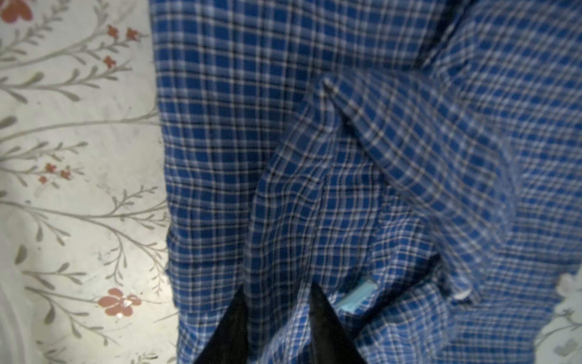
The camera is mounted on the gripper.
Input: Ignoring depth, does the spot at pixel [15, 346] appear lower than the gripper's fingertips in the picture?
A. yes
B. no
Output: A
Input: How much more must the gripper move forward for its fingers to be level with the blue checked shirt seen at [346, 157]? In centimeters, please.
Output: 1.1 centimeters.
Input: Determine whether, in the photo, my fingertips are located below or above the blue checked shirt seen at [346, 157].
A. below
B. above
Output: A
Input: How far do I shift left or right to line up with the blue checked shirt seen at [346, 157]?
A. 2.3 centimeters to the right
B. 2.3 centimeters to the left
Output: A
